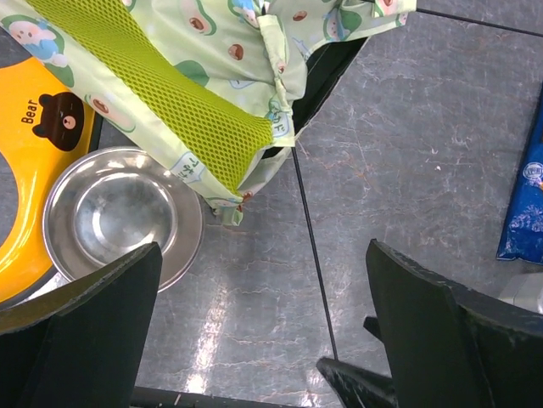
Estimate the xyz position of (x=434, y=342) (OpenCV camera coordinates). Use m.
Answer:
(0.040, 0.034, 0.090)

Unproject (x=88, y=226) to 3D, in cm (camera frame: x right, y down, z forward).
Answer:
(-17.6, 2.2, 35.0)

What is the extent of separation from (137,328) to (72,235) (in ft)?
0.854

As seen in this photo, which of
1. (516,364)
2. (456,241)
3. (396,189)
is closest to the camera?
(516,364)

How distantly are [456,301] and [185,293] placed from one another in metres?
0.341

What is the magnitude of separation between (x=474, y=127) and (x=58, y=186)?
1.825ft

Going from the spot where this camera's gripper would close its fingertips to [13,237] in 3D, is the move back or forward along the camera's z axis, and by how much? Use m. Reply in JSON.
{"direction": "forward", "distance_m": 0.145}

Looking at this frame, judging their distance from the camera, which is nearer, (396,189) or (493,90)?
(396,189)

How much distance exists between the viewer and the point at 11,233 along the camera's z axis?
0.294 m

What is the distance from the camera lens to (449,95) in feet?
1.753

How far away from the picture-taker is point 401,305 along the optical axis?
0.366ft

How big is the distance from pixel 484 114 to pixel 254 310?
45.8cm

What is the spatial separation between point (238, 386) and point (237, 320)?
0.246 feet

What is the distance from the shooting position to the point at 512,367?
0.062 m

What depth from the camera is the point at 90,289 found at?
9.3 cm

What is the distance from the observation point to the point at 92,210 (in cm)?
35.1

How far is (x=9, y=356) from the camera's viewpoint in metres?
0.060

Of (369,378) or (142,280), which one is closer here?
(142,280)

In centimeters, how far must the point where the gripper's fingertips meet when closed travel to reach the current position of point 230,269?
27.0

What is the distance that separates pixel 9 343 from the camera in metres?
0.061

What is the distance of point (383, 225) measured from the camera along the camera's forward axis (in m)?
0.490

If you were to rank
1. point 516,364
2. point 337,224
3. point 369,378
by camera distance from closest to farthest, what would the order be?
point 516,364, point 369,378, point 337,224

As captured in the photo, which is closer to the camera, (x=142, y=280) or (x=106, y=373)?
(x=106, y=373)

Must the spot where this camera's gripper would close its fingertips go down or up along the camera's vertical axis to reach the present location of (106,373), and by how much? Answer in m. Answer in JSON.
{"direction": "down", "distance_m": 0.027}

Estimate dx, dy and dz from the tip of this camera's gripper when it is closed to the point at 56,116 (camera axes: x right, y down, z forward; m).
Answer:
(-0.178, -0.093, 0.156)

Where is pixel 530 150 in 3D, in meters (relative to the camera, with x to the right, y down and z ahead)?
(0.412, -0.086, 0.580)

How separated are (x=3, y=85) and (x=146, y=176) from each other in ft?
0.448
